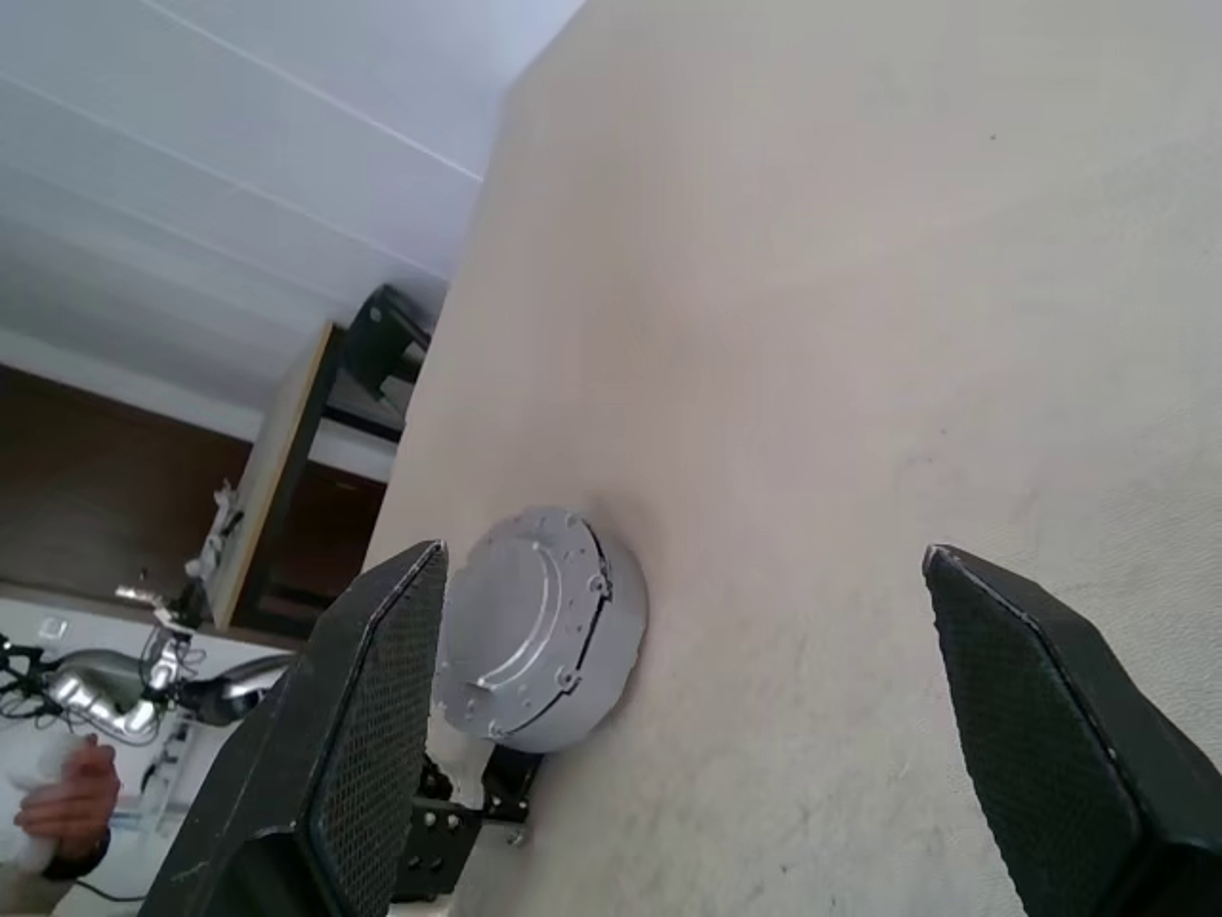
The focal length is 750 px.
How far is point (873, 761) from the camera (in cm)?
19.9
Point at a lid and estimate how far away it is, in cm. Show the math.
Position in the image: (527, 604)
Opposite edges: (510, 747), (573, 510)
Size in pixels = sqrt((573 - 510)**2 + (747 - 510)**2) = 245 px
Real size ~ 9.7 cm
Depth = focal length * real size / size in pixels = 750 * 9.7 / 245 = 29.7 cm
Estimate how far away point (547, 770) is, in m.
0.323
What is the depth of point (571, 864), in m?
0.291
